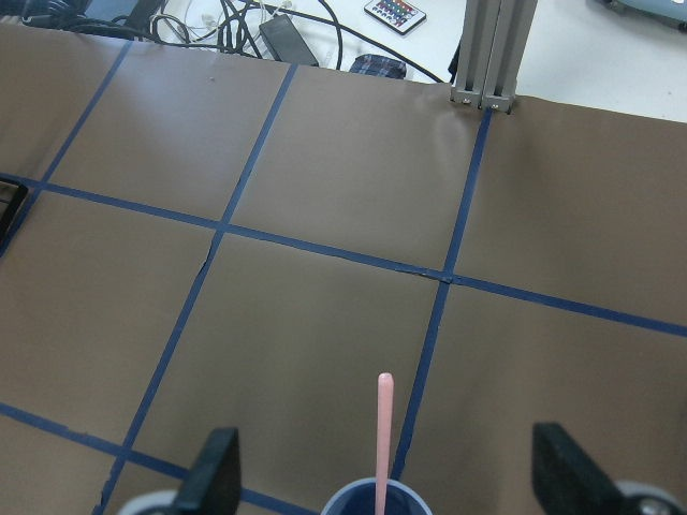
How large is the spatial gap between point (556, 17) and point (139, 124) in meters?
0.53

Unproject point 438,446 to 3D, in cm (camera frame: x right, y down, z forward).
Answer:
(7.9, 16.2, 42.8)

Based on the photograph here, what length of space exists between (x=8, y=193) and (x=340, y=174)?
0.36 metres

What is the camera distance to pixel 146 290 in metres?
0.50

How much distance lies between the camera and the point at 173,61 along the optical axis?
22.60 inches

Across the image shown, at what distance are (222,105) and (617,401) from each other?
48.3 cm

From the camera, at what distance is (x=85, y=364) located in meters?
0.48

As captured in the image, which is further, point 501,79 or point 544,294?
point 501,79

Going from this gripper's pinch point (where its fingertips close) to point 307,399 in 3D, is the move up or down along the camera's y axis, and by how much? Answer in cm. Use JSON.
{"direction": "down", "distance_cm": 7.0}

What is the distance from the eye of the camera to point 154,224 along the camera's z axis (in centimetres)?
51.5

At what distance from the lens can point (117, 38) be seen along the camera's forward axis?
597mm

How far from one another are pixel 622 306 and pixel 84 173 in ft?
1.82

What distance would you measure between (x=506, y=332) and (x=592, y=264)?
10.2cm

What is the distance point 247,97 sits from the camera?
0.55 metres

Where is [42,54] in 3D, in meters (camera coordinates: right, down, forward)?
(-0.365, -0.245, 0.597)

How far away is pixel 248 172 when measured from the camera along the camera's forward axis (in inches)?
20.54

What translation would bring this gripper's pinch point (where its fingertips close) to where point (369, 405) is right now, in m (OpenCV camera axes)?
(0.010, 0.073, 0.283)

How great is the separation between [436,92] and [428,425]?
333mm

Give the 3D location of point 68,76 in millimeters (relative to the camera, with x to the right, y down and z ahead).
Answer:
(-325, -212, 583)

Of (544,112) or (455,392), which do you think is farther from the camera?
(544,112)

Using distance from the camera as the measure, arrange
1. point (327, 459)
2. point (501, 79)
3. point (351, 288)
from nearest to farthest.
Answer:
1. point (327, 459)
2. point (351, 288)
3. point (501, 79)

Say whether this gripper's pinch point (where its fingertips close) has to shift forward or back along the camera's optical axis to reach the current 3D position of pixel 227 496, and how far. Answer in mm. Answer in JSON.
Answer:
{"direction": "back", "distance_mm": 29}

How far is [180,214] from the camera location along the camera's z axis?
516 millimetres

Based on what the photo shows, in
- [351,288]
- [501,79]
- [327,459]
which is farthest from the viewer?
[501,79]

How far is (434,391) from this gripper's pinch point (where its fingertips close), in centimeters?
29.4

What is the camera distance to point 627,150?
48.2 cm

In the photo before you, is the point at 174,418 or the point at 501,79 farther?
the point at 501,79
